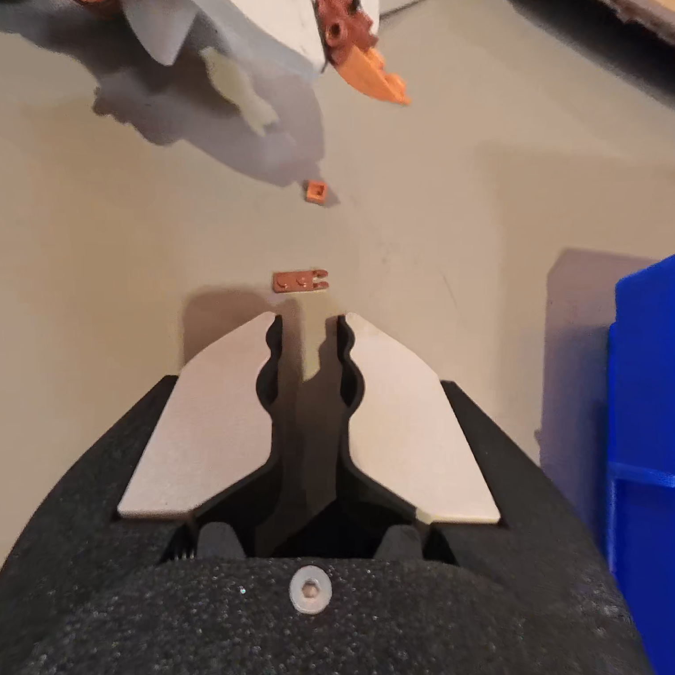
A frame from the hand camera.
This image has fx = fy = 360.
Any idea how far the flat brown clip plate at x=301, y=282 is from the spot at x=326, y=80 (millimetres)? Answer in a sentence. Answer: A straight line from the flat brown clip plate at x=301, y=282 to the spot at x=326, y=80 would be 99 mm long.
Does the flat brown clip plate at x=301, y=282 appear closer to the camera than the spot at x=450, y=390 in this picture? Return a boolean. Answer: false
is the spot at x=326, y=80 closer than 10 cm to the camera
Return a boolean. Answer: false
